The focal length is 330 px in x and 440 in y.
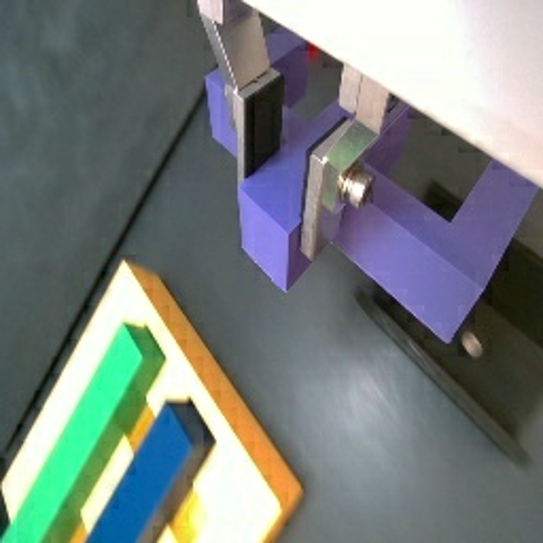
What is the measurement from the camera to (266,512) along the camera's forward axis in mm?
233

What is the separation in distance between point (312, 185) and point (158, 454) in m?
0.200

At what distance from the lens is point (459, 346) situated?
0.243 meters

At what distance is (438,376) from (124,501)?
0.237 m

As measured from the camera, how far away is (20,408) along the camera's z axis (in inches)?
16.90

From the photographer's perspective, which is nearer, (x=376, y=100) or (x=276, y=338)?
(x=376, y=100)

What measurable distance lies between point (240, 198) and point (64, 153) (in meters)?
0.320

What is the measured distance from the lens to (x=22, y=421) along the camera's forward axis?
44.2cm

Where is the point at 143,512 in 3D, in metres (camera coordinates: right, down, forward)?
(-0.090, 0.132, 0.243)

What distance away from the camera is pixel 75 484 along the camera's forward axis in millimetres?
279

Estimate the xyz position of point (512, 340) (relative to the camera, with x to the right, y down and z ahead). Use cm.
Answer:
(17.3, 3.5, 23.1)

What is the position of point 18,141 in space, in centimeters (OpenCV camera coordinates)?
(-27.5, -11.1, 36.6)

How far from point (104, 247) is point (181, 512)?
0.841ft

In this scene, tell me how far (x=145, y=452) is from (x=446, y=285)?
22.5 cm

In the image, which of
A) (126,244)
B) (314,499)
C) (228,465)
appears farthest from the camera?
(126,244)

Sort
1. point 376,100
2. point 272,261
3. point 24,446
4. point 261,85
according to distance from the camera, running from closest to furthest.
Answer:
point 376,100 < point 261,85 < point 272,261 < point 24,446

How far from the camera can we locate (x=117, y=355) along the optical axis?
281 millimetres

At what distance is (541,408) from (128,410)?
31.0cm

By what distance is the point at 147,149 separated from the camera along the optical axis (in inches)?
15.72

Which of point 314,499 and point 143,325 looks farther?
point 143,325

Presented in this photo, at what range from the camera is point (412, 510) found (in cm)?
24.3

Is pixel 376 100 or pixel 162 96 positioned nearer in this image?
pixel 376 100

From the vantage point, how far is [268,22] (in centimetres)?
38.6
